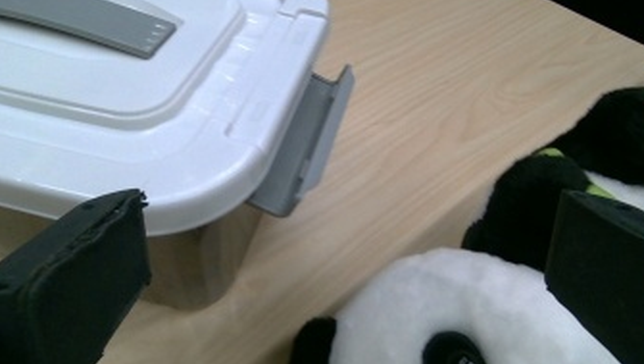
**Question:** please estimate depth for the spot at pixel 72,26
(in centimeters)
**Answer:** 17.1 cm

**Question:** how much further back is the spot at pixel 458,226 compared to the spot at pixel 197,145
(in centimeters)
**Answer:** 14.8 cm

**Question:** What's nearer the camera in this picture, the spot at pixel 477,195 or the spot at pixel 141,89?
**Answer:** the spot at pixel 141,89

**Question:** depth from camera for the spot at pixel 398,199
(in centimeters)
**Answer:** 30.5 cm

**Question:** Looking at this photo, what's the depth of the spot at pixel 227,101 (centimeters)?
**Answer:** 16.3 cm

